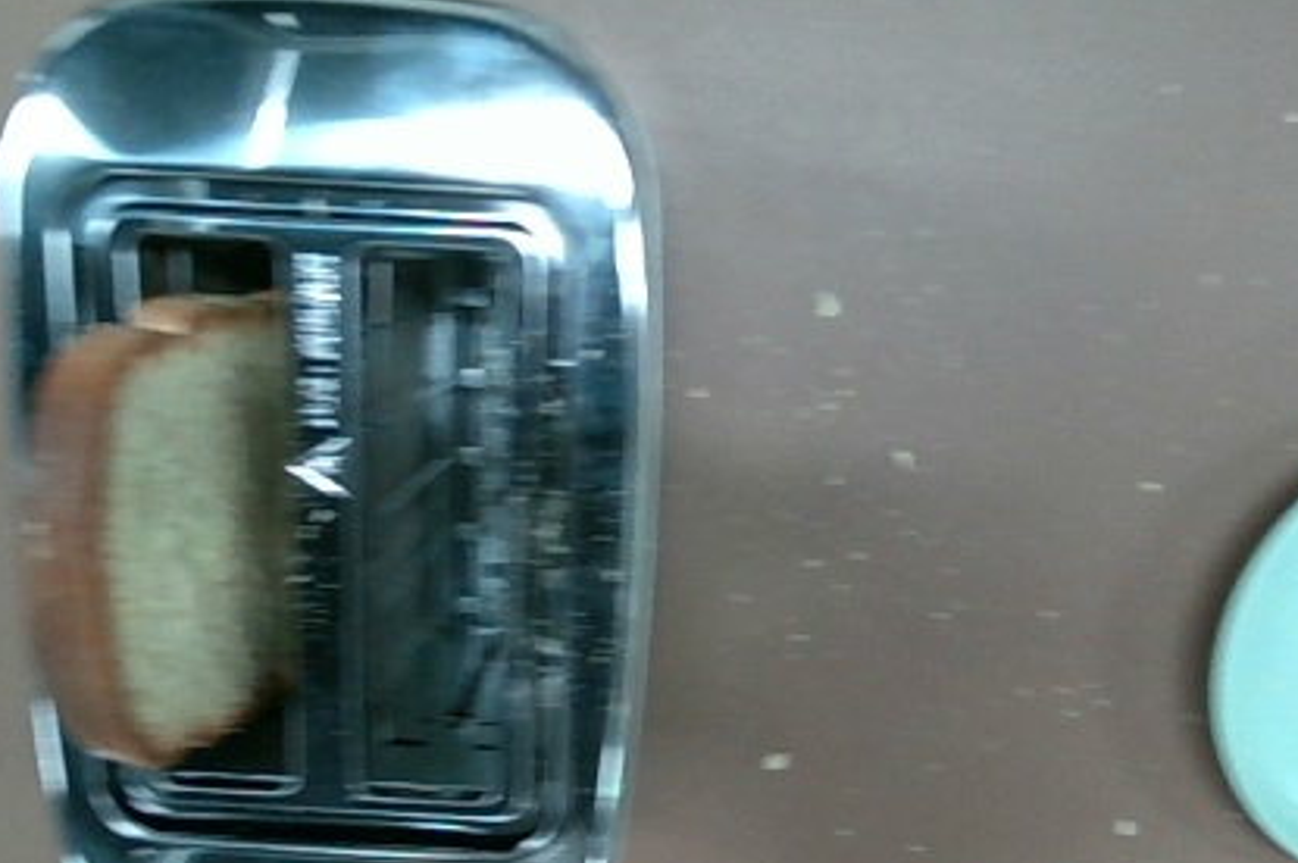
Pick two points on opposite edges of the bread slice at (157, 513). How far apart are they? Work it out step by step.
True span ≈ 10.5 cm
Endpoints: (157, 301), (157, 764)
Apparent span = 764 - 301 = 463 px
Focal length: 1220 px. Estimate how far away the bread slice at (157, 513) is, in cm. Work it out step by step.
Distance = focal length × true span / apparent span = 1220 × 10.5 / 463 = 27.7 cm
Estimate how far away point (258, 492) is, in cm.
30.3
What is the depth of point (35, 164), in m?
0.272
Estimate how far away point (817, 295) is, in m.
0.456
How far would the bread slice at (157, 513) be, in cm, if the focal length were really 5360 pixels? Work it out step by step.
Distance = focal length × true span / apparent span = 5360 × 10.5 / 463 = 121.6 cm
